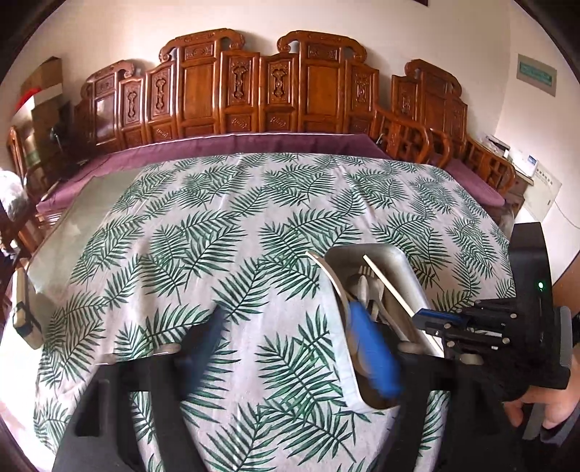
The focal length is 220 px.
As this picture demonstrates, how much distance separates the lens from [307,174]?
54.4 cm

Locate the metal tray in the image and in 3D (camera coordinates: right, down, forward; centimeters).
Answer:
[395,261], at (15.6, 2.2, 30.3)

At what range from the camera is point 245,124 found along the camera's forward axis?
111.5cm

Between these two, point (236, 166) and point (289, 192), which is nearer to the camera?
point (289, 192)

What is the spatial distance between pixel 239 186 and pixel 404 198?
15.95 inches

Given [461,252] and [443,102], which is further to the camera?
[443,102]

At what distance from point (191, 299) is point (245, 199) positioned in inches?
9.68

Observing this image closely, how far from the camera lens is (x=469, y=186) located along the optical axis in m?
0.853

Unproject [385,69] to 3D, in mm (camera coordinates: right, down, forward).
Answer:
(606, -1118, 974)

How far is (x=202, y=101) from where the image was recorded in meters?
1.002

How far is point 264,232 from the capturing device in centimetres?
38.4

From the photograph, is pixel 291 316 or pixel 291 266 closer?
pixel 291 316

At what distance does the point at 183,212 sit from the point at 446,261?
21.14 inches

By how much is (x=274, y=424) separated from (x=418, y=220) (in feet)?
1.562

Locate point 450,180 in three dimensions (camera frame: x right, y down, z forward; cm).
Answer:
(59.7, -24.9, 64.6)

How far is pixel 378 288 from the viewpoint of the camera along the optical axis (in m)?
0.298

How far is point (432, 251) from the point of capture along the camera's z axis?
376 mm

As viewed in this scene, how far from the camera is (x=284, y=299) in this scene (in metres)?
0.294
